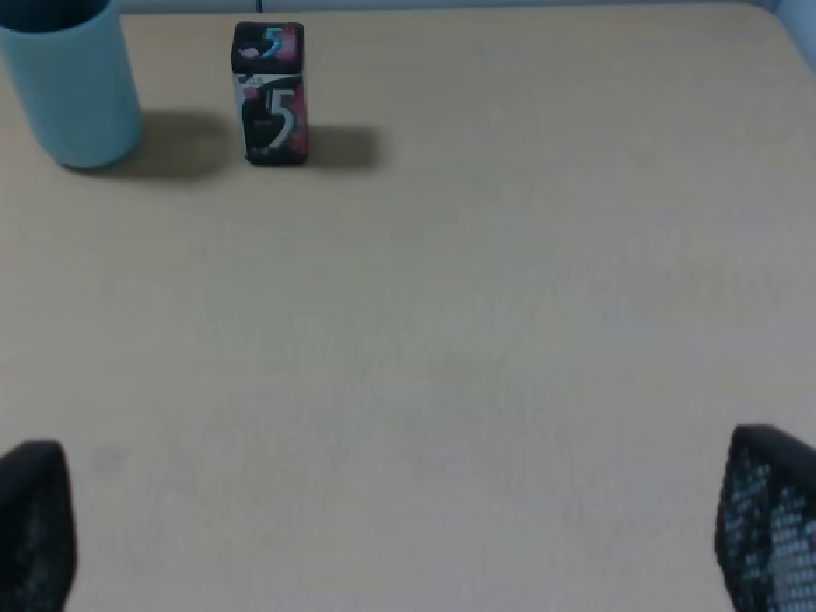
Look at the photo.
Input: Is the box seen at (269, 93) less than 0.3 m from the gripper's fingertips?
Output: No.
